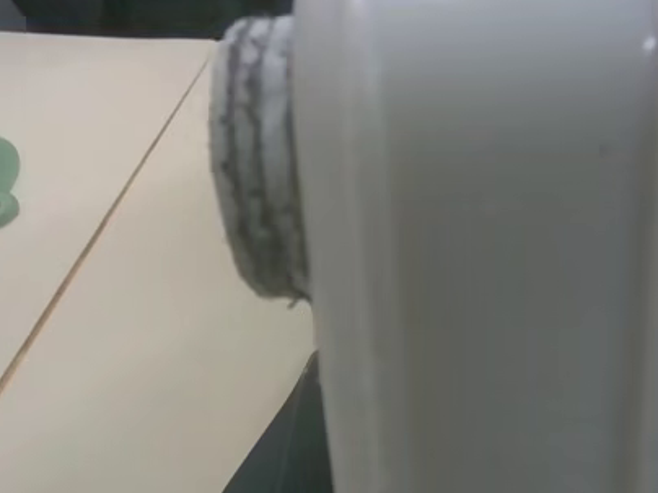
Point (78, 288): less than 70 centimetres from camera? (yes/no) yes
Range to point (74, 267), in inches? 15.0 inches
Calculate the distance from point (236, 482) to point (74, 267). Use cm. 34.3 centimetres
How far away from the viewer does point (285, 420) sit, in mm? 71 millimetres
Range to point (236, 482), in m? 0.066 metres
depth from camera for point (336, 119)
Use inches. 2.2 inches
